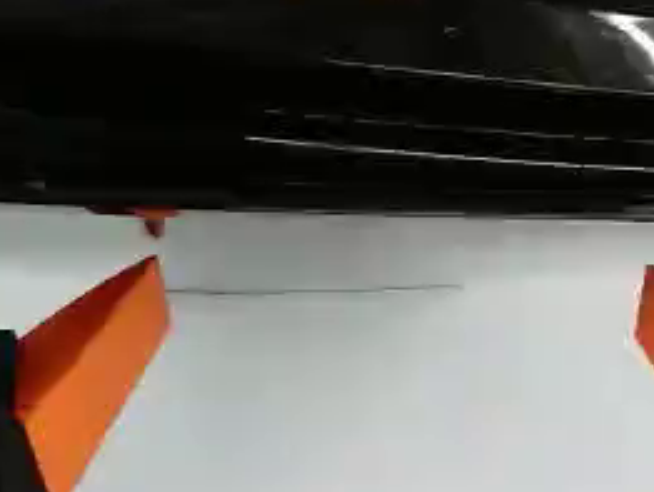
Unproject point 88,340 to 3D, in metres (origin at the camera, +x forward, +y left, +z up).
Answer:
(0.152, 0.054, -0.021)

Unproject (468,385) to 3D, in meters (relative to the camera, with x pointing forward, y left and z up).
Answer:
(0.894, -0.209, -0.200)

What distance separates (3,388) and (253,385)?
72.2cm

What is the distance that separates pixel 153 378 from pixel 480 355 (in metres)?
0.450

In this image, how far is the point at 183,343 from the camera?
83.4cm

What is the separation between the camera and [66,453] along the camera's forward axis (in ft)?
0.473

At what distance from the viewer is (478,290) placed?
915 millimetres

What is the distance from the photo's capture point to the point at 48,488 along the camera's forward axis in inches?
5.45

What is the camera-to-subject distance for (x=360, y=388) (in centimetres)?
86.7

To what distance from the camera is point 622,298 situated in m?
0.948

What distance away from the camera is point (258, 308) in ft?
2.797

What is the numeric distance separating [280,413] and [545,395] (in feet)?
1.287

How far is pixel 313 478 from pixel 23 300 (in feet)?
1.406

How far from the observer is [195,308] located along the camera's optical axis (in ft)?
2.751

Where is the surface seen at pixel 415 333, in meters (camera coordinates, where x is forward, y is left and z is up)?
(0.886, -0.132, -0.123)

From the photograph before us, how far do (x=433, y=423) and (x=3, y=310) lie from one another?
57.3cm

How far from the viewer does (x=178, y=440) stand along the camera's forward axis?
2.708ft
